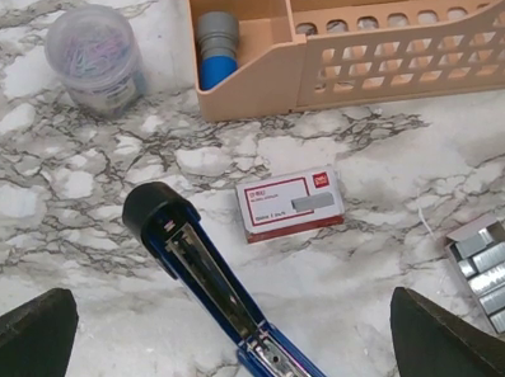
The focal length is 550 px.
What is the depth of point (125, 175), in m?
0.392
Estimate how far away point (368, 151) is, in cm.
39.9
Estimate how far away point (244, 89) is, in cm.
36.3
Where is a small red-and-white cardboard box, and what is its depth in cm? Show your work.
Location: (291, 205)
Endpoints: (242, 214), (339, 193)
Size in the image = √((339 − 242)² + (214 − 193)²) = 99 px
Physical size ≈ 6.7 cm
Depth = focal length × physical size / size in the image = 550 × 6.7 / 99 = 37.2 cm
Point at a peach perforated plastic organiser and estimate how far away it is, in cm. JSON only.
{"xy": [393, 9], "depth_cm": 42.2}
